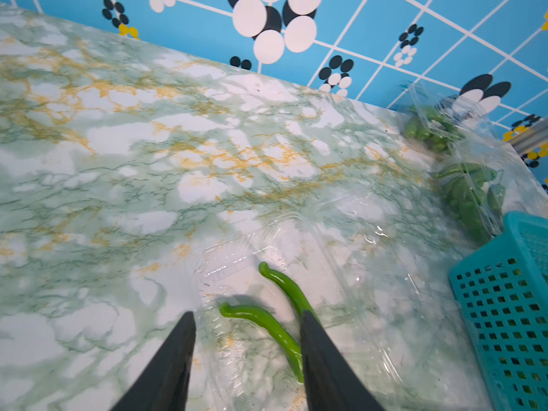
Q: How far forward until the jaws are level with the teal basket @ (490, 249)? No need to be exact. Tell me briefly.
A: Along the tool axis, the teal basket @ (490, 249) sits beyond the tool tip by 15 centimetres.
Q: Where does the teal basket @ (490, 249) sit laterally compared with the fingertips? No need to be exact. Tell me briefly.
A: The off-center distance of the teal basket @ (490, 249) from the gripper centerline is 29 centimetres right.
